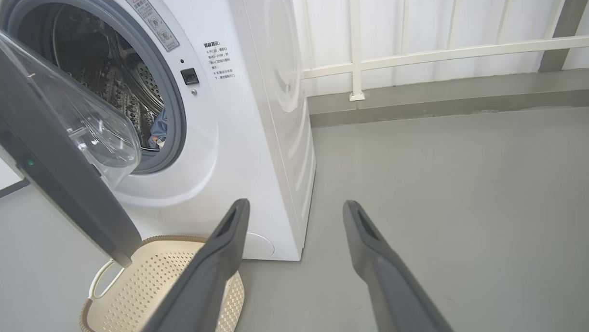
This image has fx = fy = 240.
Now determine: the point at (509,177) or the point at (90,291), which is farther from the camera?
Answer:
The point at (509,177) lies farther out.
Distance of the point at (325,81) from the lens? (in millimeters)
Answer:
1134 mm.
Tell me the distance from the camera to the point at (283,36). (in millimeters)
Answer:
Somewhere near 467 mm.
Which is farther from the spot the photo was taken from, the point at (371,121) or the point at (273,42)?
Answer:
The point at (371,121), I'd say.
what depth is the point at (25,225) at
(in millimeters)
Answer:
I'd say 944 mm.
